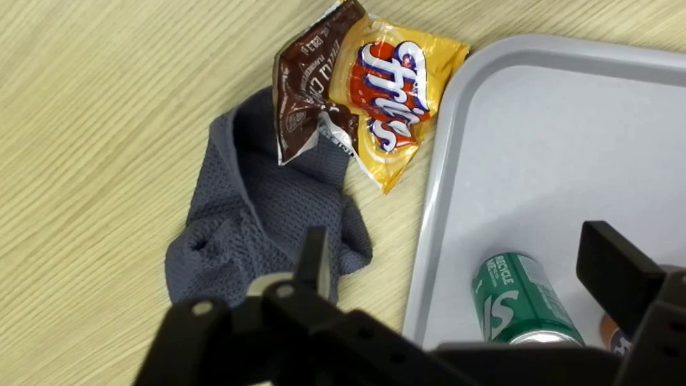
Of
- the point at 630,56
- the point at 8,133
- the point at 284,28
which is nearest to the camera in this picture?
the point at 630,56

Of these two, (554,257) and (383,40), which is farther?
(554,257)

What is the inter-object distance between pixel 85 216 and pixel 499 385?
16.14 inches

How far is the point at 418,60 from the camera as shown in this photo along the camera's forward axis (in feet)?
1.041

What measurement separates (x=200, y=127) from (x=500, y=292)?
0.253 metres

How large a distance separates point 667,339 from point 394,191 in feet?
0.906

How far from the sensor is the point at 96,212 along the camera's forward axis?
409 mm

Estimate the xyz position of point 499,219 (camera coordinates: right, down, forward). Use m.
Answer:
(0.120, 0.021, 0.353)

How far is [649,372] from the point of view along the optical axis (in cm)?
7.8

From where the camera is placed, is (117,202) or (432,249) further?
(117,202)

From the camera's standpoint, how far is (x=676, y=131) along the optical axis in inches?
12.35

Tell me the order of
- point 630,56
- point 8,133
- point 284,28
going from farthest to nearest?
point 8,133 > point 284,28 > point 630,56

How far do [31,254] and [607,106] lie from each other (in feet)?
1.607

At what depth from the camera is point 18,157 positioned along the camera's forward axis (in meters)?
0.407

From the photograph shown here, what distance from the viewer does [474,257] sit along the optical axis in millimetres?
365

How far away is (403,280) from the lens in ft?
1.249

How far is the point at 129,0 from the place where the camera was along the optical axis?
35.3 centimetres

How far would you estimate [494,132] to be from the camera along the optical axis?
1.101 feet

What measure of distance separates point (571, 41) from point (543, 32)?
0.069ft

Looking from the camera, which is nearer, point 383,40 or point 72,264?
point 383,40

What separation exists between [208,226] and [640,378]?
324 millimetres

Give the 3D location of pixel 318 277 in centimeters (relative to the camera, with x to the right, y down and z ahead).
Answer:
(-0.7, 2.3, 12.8)

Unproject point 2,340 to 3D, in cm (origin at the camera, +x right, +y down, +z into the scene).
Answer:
(-32.7, 14.2, 46.8)
